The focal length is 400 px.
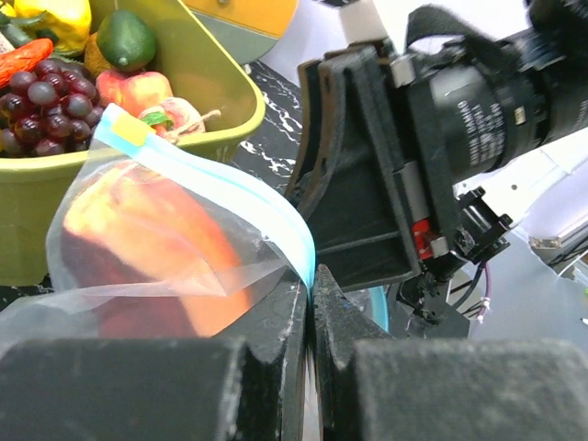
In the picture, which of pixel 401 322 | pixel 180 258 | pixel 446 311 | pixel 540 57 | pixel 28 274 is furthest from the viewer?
pixel 446 311

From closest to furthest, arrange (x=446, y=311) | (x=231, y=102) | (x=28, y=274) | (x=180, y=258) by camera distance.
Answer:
(x=180, y=258) → (x=28, y=274) → (x=231, y=102) → (x=446, y=311)

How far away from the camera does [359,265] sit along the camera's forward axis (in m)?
0.182

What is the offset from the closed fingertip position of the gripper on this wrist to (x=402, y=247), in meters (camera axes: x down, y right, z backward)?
(-0.008, 0.042, -0.026)

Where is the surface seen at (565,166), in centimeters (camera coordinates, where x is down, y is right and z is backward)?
(-7.8, 39.2, -54.8)

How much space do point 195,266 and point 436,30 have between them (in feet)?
0.429

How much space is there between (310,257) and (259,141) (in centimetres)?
51.9

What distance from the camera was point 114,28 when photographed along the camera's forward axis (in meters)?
0.416

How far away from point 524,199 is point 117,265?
53.3 cm

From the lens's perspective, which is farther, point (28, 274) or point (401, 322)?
point (401, 322)

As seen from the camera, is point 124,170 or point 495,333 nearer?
point 124,170

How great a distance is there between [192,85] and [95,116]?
11.2 centimetres

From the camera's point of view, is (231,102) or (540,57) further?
(231,102)

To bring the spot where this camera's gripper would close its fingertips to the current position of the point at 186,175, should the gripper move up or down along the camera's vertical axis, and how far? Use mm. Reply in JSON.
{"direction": "up", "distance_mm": 35}

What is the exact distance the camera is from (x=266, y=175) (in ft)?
1.880

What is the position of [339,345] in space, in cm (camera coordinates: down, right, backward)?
(2.4, 0.9, -7.4)

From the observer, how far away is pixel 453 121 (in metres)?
0.163

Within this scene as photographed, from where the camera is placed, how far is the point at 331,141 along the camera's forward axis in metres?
0.154

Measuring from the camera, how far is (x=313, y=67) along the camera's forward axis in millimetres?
190

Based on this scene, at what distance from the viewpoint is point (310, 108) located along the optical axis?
197 mm

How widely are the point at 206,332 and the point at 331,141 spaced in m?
0.084

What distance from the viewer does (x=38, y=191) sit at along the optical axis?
0.254 m

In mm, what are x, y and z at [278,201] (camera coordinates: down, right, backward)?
(-6, -4, -120)

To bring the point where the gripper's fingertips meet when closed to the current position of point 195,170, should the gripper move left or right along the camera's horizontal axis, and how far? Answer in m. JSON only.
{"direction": "left", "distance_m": 0.038}

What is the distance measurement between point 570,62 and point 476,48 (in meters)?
0.039

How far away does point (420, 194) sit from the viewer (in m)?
0.167

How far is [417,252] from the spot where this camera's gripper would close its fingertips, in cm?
5.7
